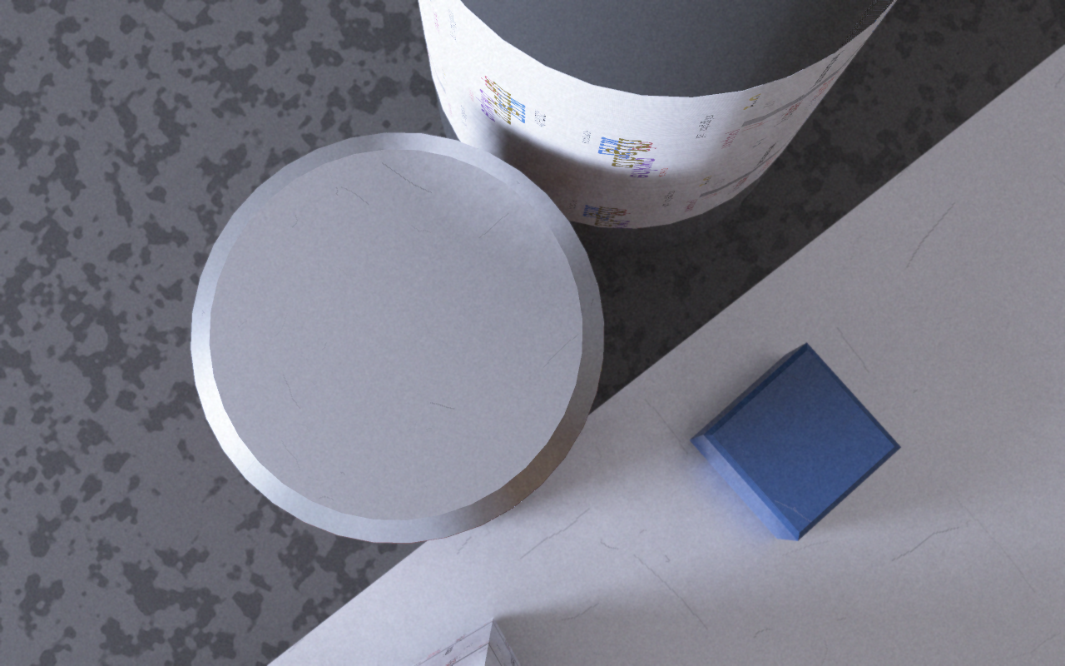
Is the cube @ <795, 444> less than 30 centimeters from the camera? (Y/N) N
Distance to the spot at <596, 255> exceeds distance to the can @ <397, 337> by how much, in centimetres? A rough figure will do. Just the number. 11
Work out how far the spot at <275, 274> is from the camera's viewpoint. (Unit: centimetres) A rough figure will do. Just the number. 29
